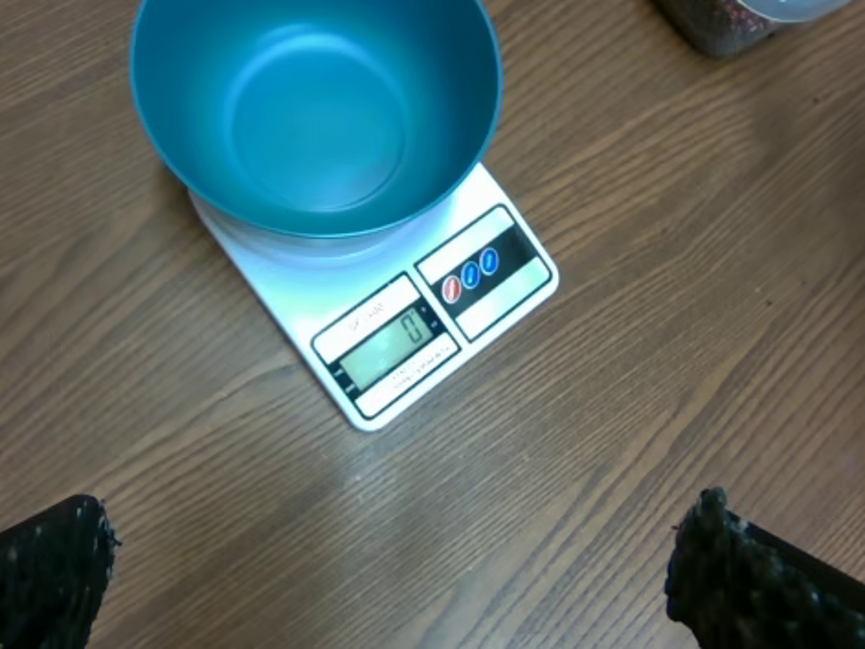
how far in front of the tool tip is the blue bowl at pixel (316,89), along the approach -> 280 mm.
pointing at the blue bowl at pixel (316,89): required horizontal and vertical move -> Left by 47 mm and up by 42 mm.
Please report the left/right offset of the white scale at pixel (390,302) from the gripper. -> Left by 7 mm.
distance from camera to the white scale at pixel (390,302)? -> 333 mm.
